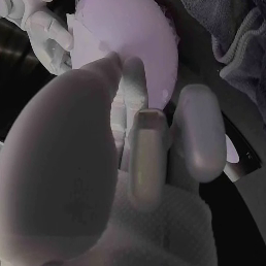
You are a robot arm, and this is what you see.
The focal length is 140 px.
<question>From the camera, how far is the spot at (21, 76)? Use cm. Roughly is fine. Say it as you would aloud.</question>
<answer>Eighty-eight centimetres</answer>
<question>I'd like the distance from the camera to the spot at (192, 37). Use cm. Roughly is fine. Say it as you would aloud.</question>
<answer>Seventeen centimetres</answer>
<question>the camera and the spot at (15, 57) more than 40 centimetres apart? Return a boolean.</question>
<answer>True</answer>
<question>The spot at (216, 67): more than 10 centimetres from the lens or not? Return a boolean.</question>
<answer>True</answer>
